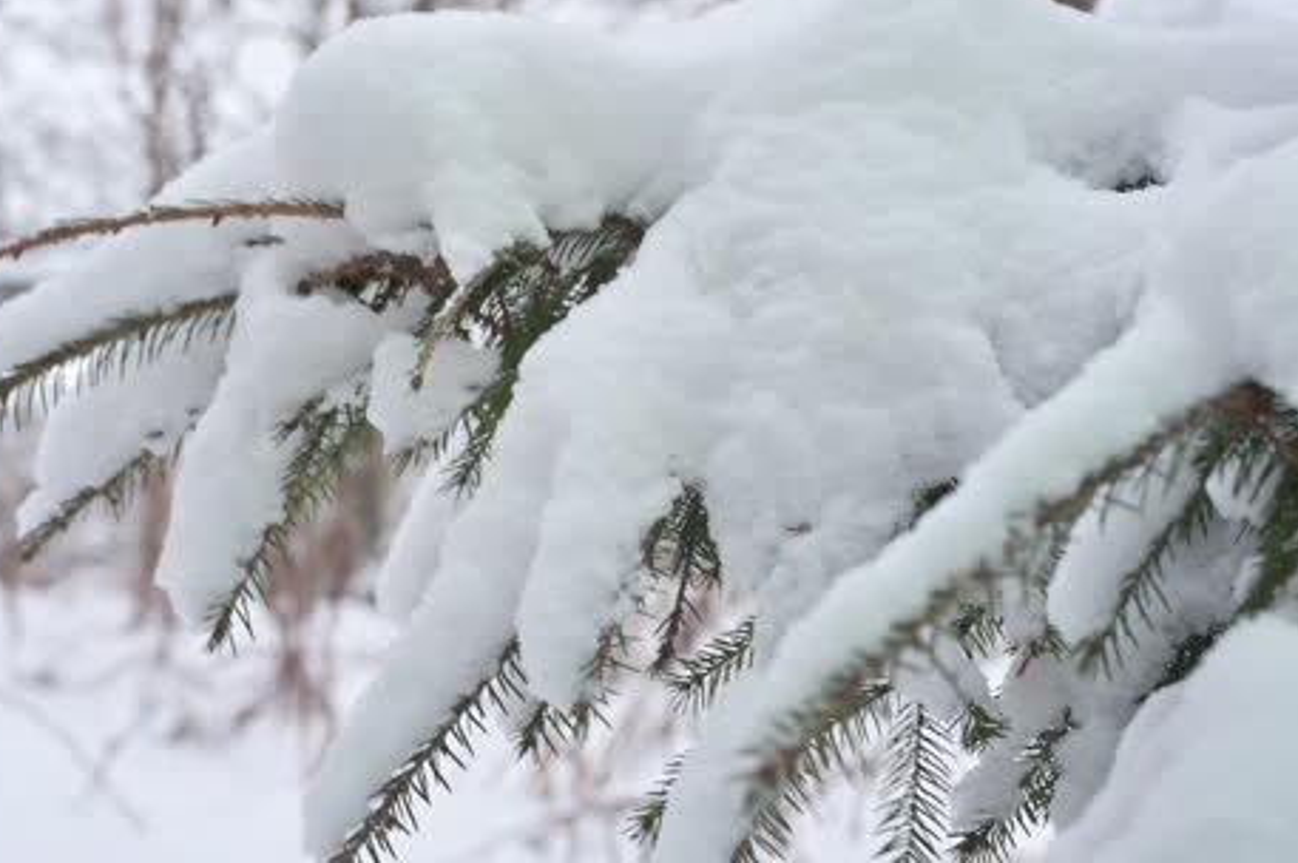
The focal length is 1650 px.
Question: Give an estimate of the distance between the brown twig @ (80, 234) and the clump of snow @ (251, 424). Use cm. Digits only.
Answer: 8.4

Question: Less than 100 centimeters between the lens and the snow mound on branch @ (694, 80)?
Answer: Yes

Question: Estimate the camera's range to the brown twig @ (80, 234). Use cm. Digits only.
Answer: 54.1

